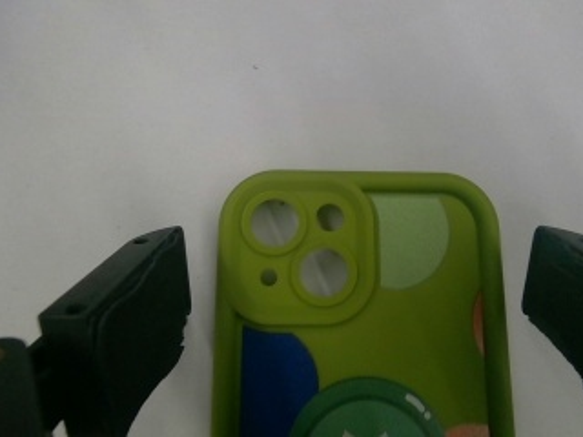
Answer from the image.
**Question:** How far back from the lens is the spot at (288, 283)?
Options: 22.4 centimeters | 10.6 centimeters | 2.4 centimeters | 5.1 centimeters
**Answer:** 10.6 centimeters

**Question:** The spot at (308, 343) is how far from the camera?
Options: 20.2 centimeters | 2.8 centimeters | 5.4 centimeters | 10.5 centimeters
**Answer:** 10.5 centimeters

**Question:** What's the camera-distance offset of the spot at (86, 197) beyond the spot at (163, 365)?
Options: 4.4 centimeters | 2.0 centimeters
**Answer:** 4.4 centimeters

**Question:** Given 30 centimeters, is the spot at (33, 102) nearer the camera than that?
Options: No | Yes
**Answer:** Yes

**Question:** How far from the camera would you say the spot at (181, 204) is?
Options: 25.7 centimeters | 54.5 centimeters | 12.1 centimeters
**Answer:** 12.1 centimeters

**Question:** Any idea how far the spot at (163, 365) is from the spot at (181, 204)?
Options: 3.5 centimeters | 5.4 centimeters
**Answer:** 5.4 centimeters

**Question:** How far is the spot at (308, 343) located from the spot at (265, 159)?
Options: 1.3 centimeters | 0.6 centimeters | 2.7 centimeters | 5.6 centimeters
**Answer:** 5.6 centimeters

